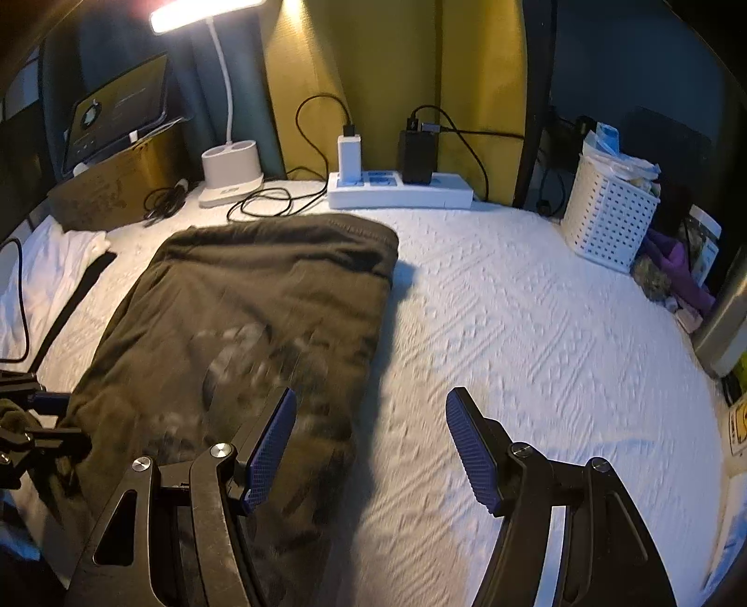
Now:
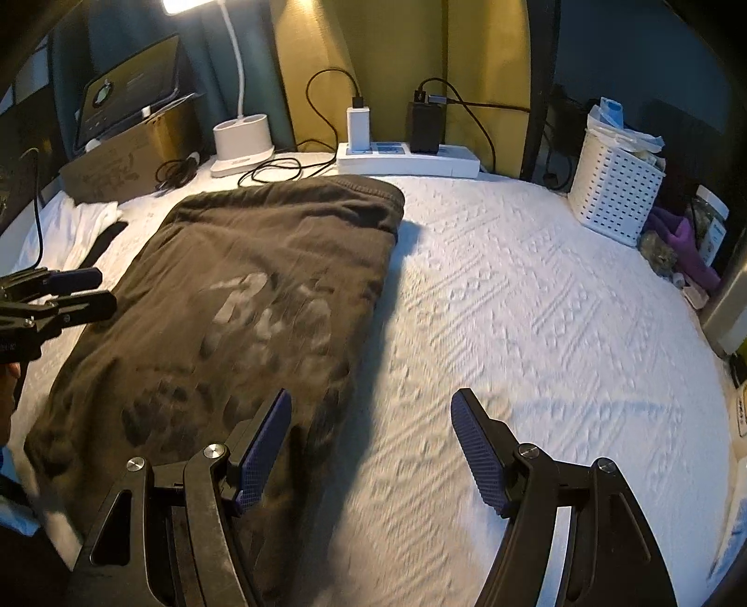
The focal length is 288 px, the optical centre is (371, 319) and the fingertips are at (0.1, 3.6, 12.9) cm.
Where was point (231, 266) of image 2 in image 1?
[225, 313]
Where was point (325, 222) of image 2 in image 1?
[318, 268]
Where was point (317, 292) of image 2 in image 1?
[312, 346]
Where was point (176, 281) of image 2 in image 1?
[171, 326]
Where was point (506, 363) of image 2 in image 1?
[502, 415]
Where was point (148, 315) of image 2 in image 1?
[145, 361]
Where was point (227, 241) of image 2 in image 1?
[219, 284]
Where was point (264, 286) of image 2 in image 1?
[260, 338]
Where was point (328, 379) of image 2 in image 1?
[332, 441]
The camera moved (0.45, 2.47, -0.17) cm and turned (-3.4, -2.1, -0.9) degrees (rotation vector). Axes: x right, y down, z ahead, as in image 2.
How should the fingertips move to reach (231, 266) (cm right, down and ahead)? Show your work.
Same point in image 1: (225, 313)
Lens distortion: too large to triangulate
Estimated depth ≈ 18.8 cm
Right of the camera ≈ -10.1 cm
Down from the camera ≈ -3.9 cm
From the fingertips = (right, down, depth) - fingertips = (-10.1, -3.9, 18.8) - (0.1, 3.6, 12.9) = (-10.2, -7.5, 5.9) cm
Between the fingers? no
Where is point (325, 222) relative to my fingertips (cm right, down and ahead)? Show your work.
Same point in image 1: (318, 268)
Lens distortion: too large to triangulate
Estimated depth ≈ 22.0 cm
Right of the camera ≈ -3.7 cm
Down from the camera ≈ -7.8 cm
From the fingertips = (right, down, depth) - fingertips = (-3.7, -7.8, 22.0) - (0.1, 3.6, 12.9) = (-3.8, -11.4, 9.1) cm
Between the fingers? no
